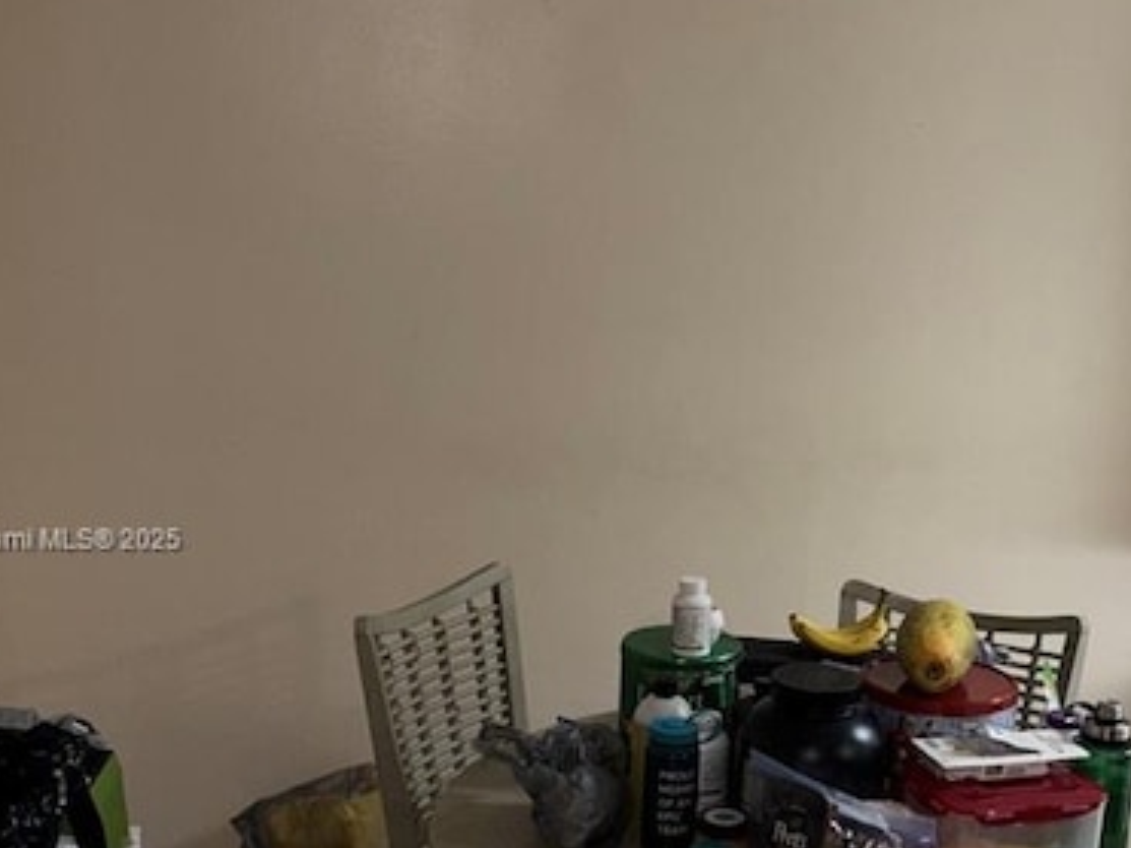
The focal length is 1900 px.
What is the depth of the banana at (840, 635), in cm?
264.1
